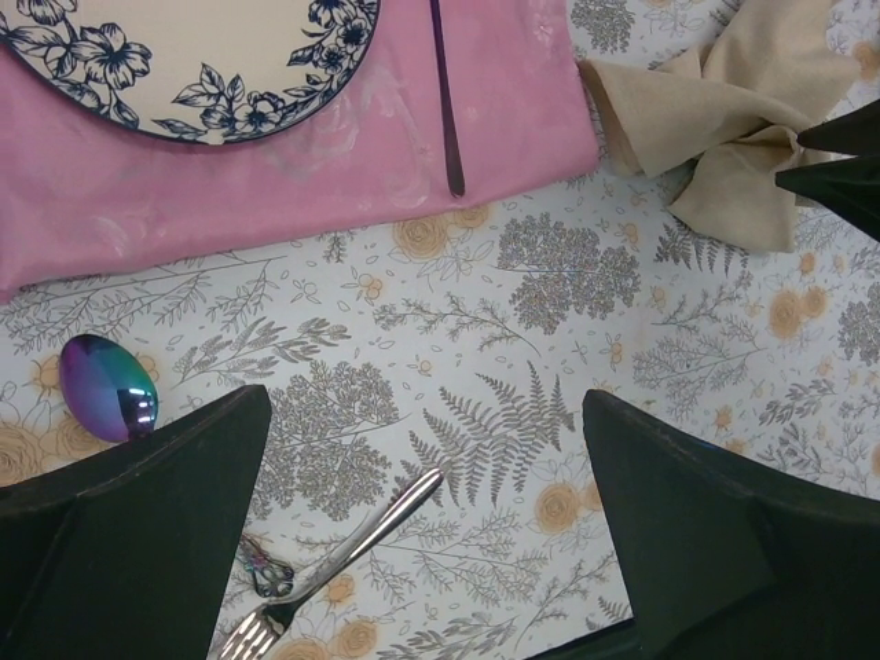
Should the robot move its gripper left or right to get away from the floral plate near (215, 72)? Right
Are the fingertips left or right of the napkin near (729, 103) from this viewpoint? Left
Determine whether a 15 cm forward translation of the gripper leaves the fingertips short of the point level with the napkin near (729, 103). Yes
